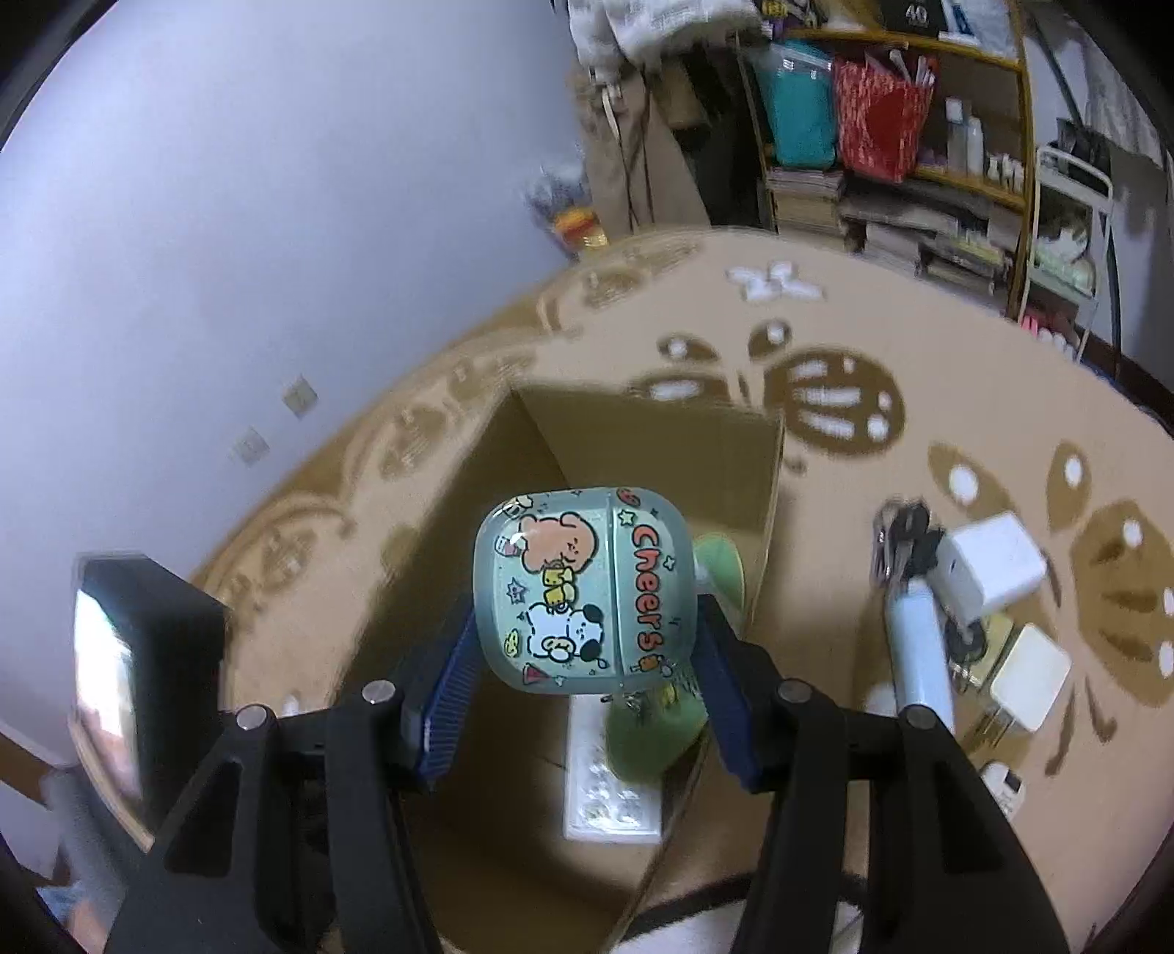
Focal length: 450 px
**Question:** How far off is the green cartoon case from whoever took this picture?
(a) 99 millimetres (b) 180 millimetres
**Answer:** a

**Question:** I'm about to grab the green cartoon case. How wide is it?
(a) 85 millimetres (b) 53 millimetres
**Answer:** b

